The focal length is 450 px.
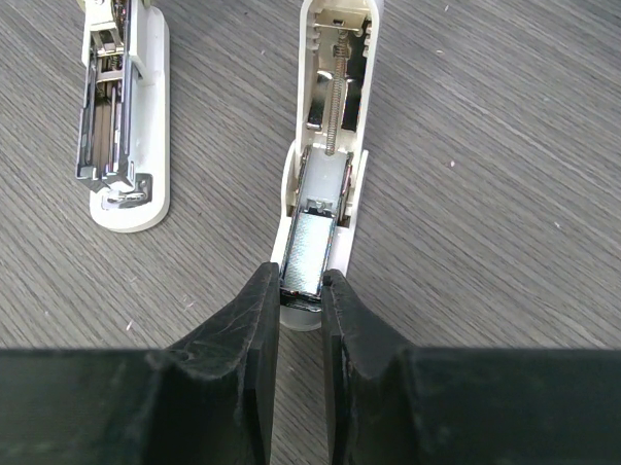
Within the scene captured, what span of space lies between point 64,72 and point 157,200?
88 millimetres

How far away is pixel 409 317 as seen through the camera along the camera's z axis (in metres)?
0.158

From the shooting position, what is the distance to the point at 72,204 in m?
0.180

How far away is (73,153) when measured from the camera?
0.618ft

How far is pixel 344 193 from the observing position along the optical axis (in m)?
0.152

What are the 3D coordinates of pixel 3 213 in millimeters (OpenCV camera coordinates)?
(-125, -8, 180)

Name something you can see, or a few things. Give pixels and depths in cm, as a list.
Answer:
- stapler (122,135): 15.7 cm
- spring (338,83): 13.5 cm

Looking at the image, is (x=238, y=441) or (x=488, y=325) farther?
(x=488, y=325)

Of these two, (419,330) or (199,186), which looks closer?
(419,330)

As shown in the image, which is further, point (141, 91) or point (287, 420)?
point (141, 91)

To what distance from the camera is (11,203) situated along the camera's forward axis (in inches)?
7.15

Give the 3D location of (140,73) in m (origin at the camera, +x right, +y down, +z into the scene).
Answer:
(-0.068, -0.064, 0.178)

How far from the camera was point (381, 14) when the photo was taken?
0.122 meters

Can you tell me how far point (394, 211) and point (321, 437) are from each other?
0.084 meters

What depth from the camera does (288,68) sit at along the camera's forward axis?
0.195 meters

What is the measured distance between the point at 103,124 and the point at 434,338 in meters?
0.142

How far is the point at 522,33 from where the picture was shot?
0.194 meters
